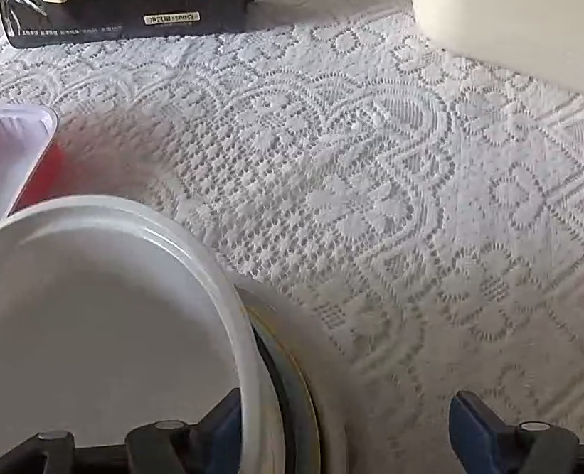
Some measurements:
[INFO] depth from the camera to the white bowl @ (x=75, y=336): 15.6cm
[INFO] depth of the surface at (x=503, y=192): 31.7cm
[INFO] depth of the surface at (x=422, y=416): 24.8cm
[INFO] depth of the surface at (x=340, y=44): 40.5cm
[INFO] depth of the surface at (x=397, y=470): 23.4cm
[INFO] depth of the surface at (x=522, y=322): 27.0cm
